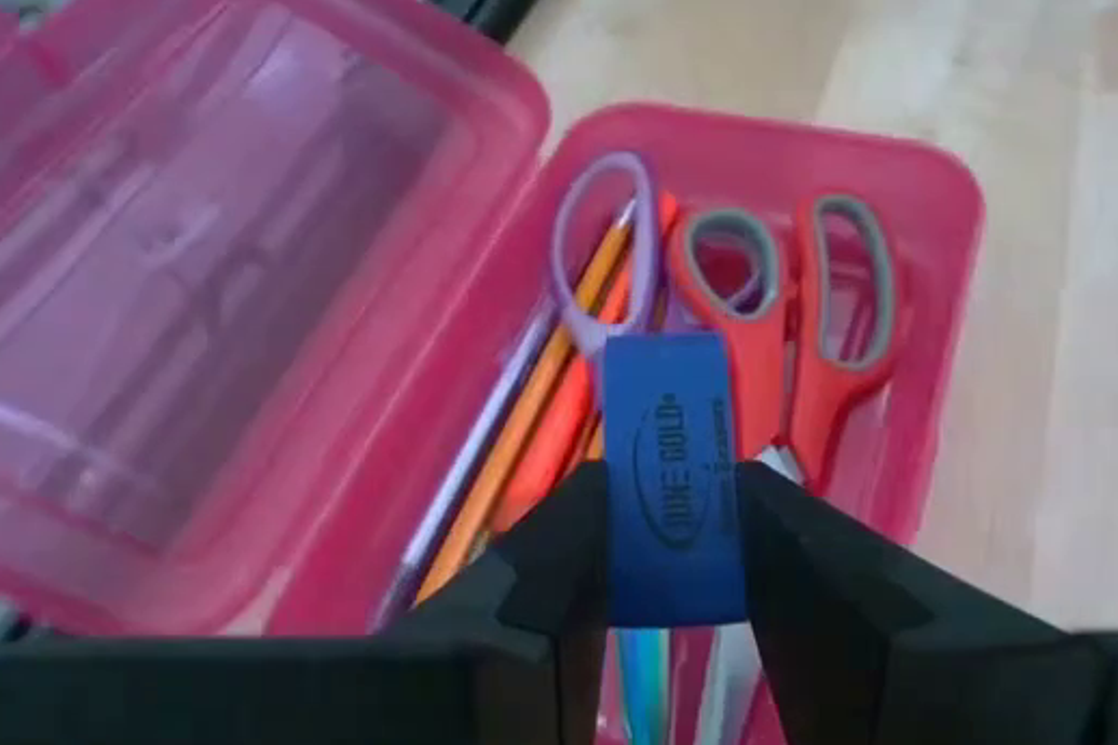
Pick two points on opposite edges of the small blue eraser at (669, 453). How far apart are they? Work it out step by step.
Physical size ≈ 4.6 cm
Opposite edges: (665, 334), (677, 625)
Apparent size = √((677 - 665)² + (625 - 334)²) = 291 px
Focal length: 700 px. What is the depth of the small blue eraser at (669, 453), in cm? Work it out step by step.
Depth = focal length · physical size / apparent size = 700 · 4.6 / 291 = 11.1 cm
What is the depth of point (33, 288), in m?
0.200
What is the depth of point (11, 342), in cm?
19.4
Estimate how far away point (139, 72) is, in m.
0.224
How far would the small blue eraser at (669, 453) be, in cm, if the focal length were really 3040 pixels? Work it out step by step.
Depth = focal length · physical size / apparent size = 3040 · 4.6 / 291 = 48.1 cm
